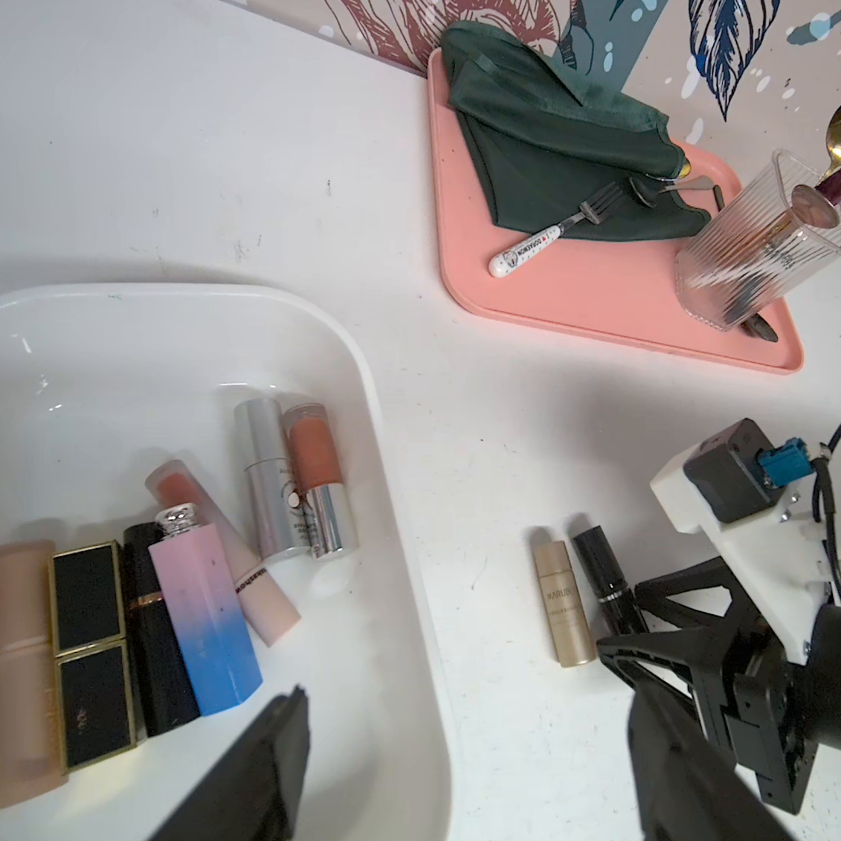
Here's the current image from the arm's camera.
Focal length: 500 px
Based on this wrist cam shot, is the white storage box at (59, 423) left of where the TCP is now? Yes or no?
Yes.
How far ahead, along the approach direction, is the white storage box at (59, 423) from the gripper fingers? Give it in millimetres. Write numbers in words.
One hundred forty-six millimetres.
